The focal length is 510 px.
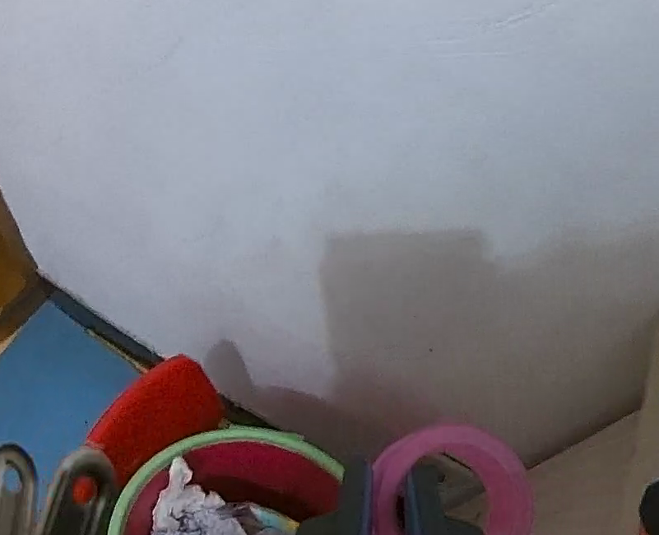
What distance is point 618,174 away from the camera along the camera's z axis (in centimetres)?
23.5

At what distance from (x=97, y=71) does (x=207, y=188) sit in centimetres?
15.3

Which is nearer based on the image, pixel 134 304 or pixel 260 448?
pixel 260 448

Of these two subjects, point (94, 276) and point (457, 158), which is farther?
point (94, 276)

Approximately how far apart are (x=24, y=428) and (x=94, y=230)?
0.50 meters

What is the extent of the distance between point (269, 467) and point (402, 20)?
407 millimetres

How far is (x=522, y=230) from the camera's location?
29.7 centimetres

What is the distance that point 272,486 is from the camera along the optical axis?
1.614ft

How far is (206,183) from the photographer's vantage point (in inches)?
16.96

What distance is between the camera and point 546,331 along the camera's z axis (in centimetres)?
34.4

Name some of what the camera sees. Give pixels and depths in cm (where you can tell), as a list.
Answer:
- pink tape ring [469,486]
- red bin [230,486]: 48.7 cm
- white wall [403,75]: 26.7 cm

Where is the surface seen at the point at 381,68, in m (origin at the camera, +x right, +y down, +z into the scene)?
(0.027, -0.114, 0.270)

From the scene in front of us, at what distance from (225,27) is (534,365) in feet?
1.12

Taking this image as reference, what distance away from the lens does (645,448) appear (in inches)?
8.83

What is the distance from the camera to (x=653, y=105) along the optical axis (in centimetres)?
19.9

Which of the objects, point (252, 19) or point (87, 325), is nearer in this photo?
point (252, 19)

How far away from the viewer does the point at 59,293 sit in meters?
0.92

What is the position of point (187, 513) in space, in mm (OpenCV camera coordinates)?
(-140, 224, 421)
